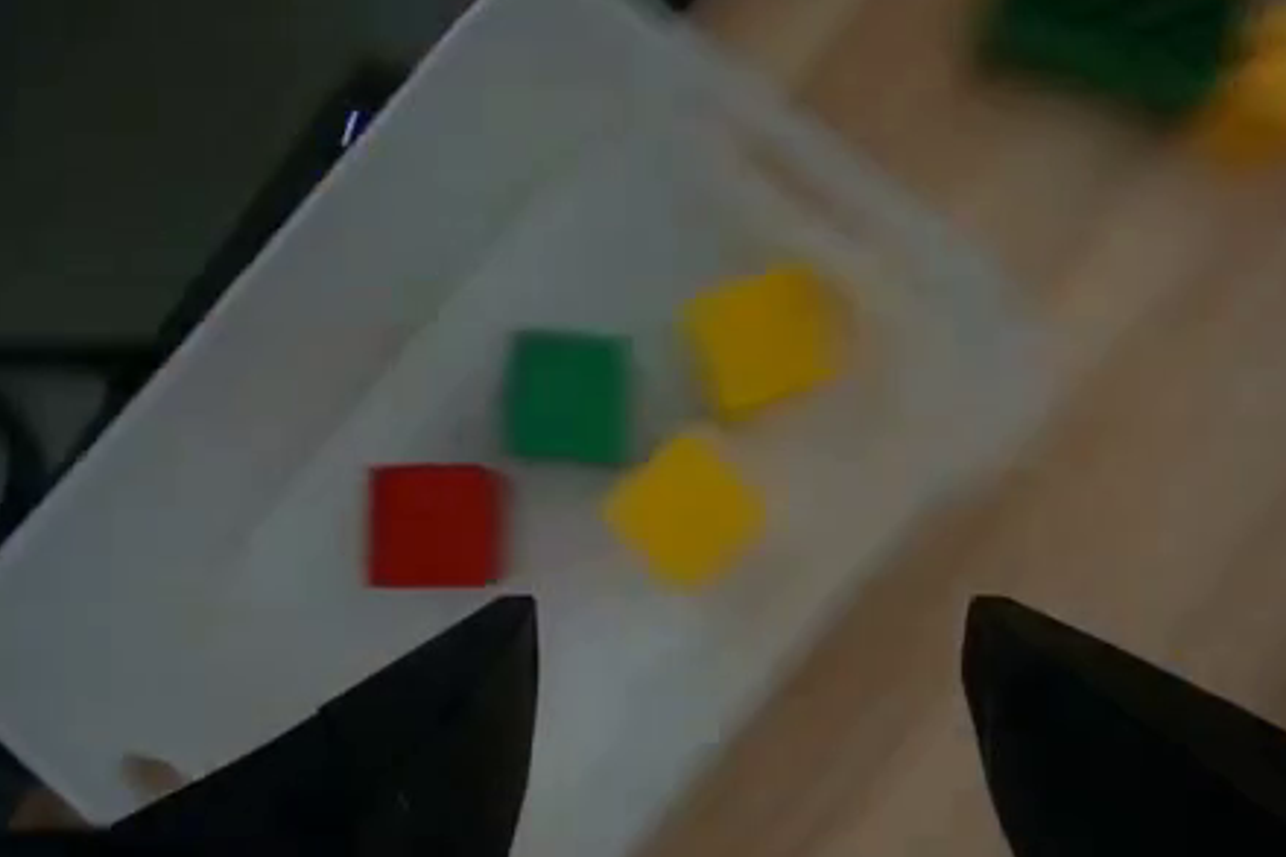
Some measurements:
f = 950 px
The width of the yellow brick near (x=682, y=507) is 30 mm.
The small red cube near (x=434, y=501) has a width of 32 mm.
The physical width of the green cube near (x=565, y=375) comes out to 30 mm.
